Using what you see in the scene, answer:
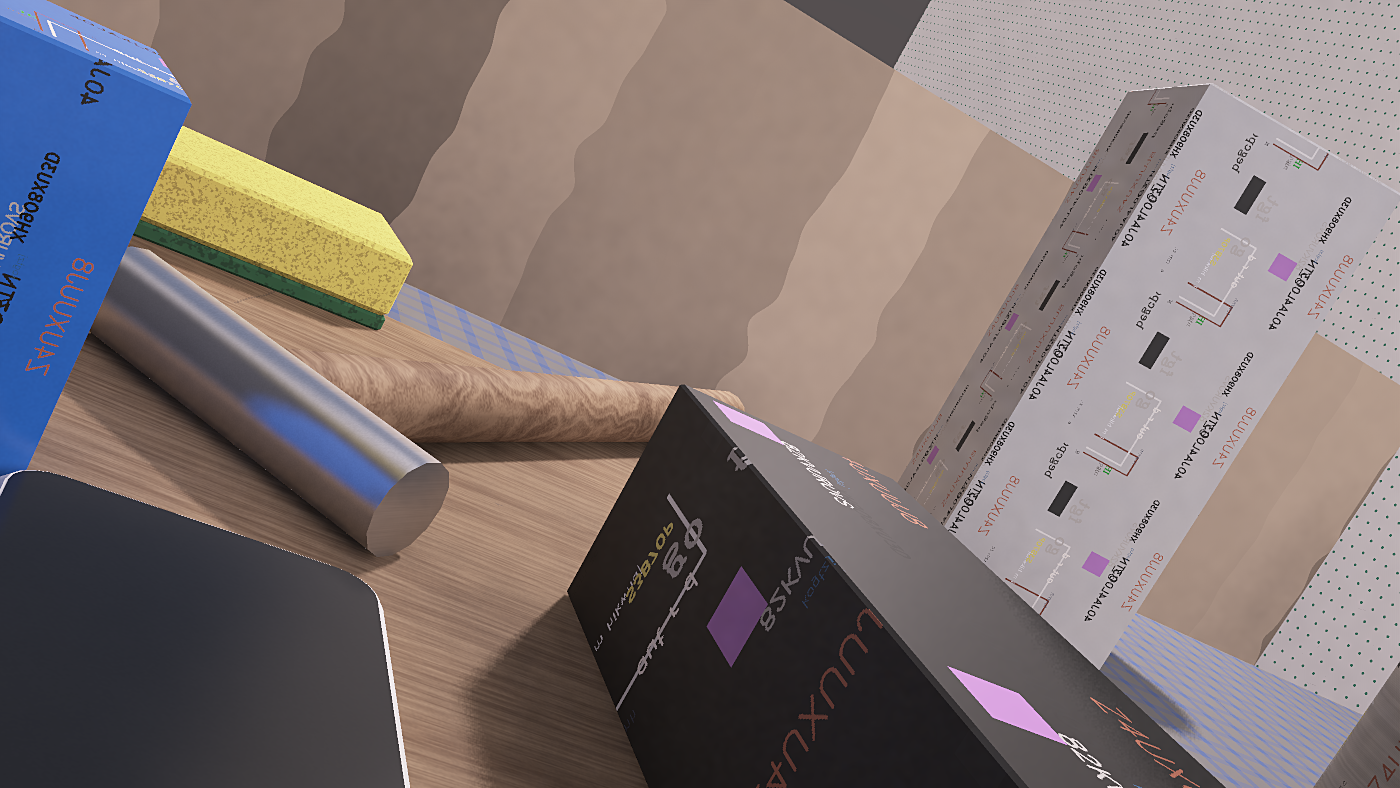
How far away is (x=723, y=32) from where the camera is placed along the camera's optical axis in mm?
837

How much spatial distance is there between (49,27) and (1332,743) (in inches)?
28.83

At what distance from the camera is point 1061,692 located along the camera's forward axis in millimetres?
236

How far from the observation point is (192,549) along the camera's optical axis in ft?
0.80

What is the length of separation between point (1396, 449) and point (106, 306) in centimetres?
111.0

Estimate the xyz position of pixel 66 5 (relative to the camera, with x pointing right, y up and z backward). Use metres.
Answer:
(-0.363, 0.222, -0.727)

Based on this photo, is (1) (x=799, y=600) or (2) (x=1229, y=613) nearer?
(1) (x=799, y=600)

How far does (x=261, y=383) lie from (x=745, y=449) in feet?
0.39

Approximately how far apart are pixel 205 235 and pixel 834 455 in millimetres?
249

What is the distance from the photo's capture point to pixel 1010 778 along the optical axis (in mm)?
180

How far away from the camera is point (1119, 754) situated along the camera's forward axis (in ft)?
0.71

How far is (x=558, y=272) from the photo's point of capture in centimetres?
86.0

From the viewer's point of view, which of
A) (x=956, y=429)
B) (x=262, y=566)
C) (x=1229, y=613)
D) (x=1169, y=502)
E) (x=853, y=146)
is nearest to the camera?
(x=262, y=566)

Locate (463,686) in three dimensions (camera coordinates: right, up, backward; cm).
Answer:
(-5.0, -6.1, -26.7)

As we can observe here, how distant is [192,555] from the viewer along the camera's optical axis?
0.24 metres

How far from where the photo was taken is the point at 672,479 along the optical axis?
0.31 meters

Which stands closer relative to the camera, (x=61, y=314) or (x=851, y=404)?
(x=61, y=314)
